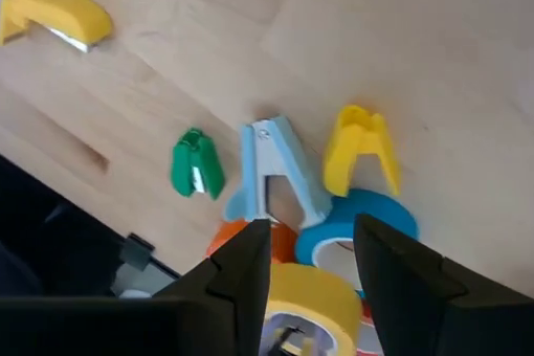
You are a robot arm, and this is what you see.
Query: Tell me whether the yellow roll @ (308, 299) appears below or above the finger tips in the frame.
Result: below
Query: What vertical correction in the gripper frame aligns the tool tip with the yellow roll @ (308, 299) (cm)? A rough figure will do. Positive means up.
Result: -7
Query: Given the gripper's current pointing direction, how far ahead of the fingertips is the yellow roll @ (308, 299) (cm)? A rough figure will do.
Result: 4
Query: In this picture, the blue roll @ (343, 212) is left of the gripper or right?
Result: right
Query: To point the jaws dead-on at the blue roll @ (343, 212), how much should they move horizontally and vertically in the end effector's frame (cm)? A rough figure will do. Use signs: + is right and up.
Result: 2, -2
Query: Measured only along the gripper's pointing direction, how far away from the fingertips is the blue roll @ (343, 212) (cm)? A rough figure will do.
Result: 5
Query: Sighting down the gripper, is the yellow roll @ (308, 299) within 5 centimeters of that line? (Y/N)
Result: N
